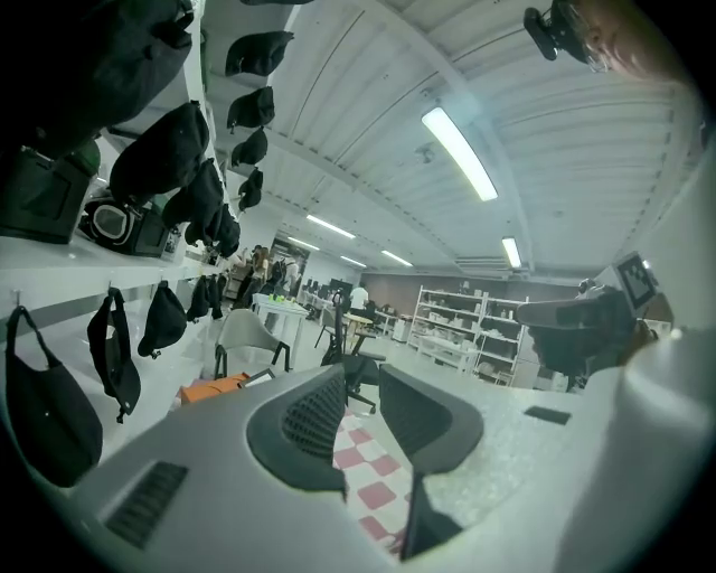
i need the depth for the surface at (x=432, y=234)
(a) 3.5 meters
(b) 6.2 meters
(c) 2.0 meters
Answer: (a)
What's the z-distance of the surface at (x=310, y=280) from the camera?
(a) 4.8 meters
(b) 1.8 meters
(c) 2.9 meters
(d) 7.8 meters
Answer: (a)
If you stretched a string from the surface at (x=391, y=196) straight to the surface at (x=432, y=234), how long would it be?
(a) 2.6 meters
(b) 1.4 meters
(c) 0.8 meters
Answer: (b)
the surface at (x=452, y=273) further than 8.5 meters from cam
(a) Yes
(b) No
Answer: (b)
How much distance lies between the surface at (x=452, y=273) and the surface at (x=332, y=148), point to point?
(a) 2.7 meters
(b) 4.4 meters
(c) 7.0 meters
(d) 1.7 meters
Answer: (b)
